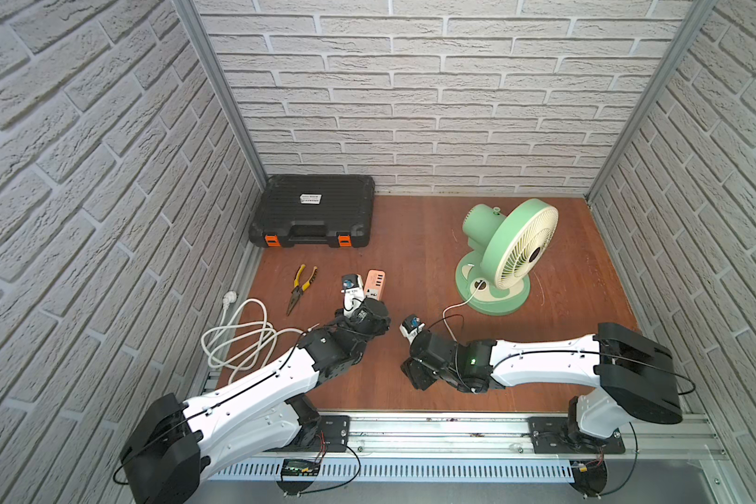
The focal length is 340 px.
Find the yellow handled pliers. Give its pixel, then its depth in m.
(297, 290), 0.977 m
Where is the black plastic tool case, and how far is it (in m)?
(334, 209), 1.103 m
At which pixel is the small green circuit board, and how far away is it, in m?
(290, 467), 0.734 m
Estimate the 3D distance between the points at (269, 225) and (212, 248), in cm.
16.9
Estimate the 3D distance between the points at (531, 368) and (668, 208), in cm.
67.1
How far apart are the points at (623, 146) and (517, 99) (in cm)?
38.2
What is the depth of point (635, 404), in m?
0.436
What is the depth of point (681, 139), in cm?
85.5
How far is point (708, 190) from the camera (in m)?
0.771
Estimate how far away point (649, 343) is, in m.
0.477
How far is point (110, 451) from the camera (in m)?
0.625
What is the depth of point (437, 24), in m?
0.827
